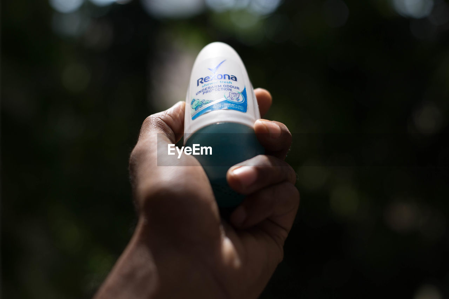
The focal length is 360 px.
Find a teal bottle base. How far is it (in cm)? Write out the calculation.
Position in the image: (225, 156)
Edge pixels: (222, 210), (227, 122)
Apparent size = √((227 − 222)² + (210 − 122)²) = 88 px
Actual size ≈ 4.7 cm
Depth = focal length × actual size / apparent size = 360 × 4.7 / 88 = 19.2 cm
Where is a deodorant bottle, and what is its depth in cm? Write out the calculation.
Position in the image: (221, 117)
Edge pixels: (216, 43), (227, 207)
Apparent size = √((227 − 216)² + (207 − 43)²) = 164 px
Actual size ≈ 9.2 cm
Depth = focal length × actual size / apparent size = 360 × 9.2 / 164 = 20.2 cm
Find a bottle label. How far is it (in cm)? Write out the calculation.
Position in the image: (218, 87)
Edge pixels: (190, 110), (240, 69)
Apparent size = √((240 − 190)² + (110 − 69)²) = 65 px
Actual size ≈ 3.7 cm
Depth = focal length × actual size / apparent size = 360 × 3.7 / 65 = 20.5 cm
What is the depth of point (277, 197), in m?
0.197
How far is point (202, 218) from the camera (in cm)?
18.2
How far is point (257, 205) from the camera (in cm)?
19.2
